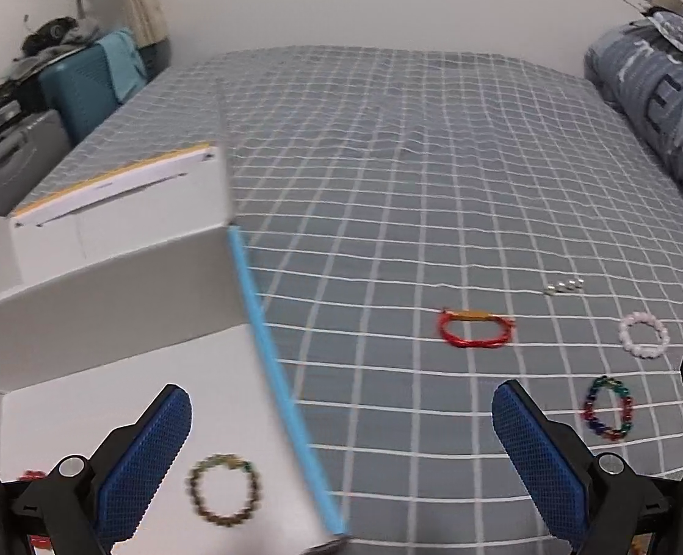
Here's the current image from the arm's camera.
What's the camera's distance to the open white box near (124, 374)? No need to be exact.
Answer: About 31 cm.
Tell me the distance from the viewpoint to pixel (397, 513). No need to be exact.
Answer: About 23 cm.
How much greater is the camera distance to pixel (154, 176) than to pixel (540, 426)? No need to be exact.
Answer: About 37 cm.
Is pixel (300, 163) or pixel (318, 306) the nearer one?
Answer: Pixel (318, 306).
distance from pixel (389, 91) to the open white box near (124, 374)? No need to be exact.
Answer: About 84 cm.
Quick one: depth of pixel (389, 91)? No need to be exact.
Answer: About 84 cm.
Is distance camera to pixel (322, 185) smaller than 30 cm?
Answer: No.
